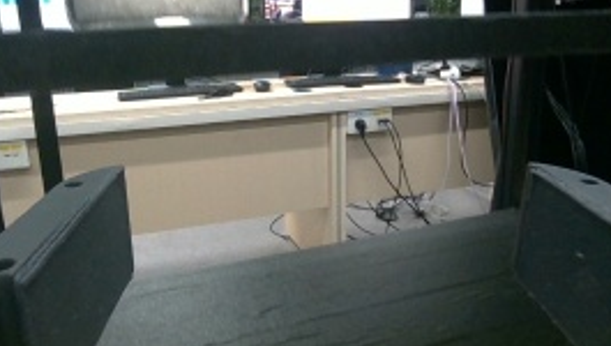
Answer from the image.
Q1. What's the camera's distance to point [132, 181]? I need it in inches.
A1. about 54 inches

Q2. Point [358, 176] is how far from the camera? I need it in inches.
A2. about 63 inches

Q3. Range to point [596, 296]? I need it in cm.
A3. about 9 centimetres

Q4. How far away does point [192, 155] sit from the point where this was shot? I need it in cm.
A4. about 141 centimetres

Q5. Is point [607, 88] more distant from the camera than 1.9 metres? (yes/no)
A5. no

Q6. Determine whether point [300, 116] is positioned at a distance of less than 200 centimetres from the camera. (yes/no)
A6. yes

